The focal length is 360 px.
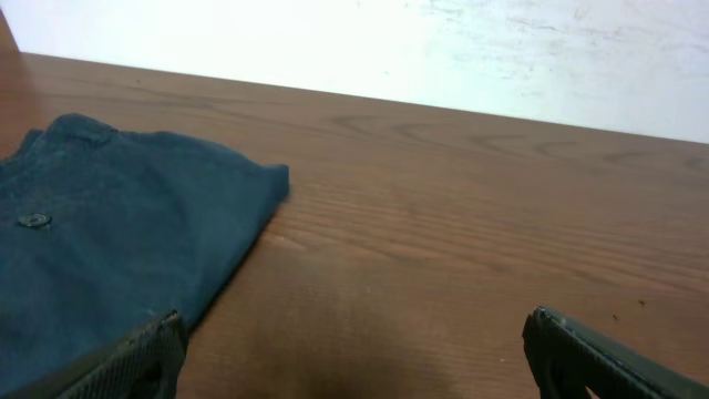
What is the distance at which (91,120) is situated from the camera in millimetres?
352

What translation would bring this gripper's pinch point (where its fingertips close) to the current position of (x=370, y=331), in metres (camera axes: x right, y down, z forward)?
(0.010, 0.058, 0.155)

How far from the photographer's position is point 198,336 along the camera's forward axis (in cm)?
23.3

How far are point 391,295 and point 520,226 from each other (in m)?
0.170

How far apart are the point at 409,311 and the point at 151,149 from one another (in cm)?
27.0

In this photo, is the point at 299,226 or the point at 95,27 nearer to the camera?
the point at 299,226

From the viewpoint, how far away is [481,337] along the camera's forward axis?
0.257m

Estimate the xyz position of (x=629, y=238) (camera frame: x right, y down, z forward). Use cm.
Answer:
(28.3, 4.0, 37.0)

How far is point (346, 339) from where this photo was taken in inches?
9.58

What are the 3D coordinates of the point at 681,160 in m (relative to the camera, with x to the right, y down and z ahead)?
(0.492, -0.061, 0.539)

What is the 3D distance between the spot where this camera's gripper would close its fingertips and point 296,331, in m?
0.163

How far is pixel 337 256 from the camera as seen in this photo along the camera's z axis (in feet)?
0.994

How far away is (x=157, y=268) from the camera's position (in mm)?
236

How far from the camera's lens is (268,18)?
20.73 inches

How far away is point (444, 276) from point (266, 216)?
0.527 feet

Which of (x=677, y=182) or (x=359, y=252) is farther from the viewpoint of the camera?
(x=677, y=182)

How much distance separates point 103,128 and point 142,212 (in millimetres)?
137

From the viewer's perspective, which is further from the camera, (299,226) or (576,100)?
(576,100)

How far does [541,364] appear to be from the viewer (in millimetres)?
86

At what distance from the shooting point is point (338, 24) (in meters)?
0.526

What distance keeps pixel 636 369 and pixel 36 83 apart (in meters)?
0.682

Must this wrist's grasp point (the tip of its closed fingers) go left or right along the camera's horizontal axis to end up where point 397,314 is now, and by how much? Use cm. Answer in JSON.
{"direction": "right", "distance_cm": 3.0}

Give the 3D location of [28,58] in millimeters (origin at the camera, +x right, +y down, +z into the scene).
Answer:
(-514, -222, 558)

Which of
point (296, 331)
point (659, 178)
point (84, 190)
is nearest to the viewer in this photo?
point (296, 331)

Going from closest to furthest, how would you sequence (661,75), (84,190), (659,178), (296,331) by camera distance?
1. (296,331)
2. (84,190)
3. (659,178)
4. (661,75)

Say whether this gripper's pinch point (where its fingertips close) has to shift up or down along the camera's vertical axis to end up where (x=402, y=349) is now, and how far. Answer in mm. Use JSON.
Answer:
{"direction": "down", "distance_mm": 67}

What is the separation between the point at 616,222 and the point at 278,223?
0.361 meters
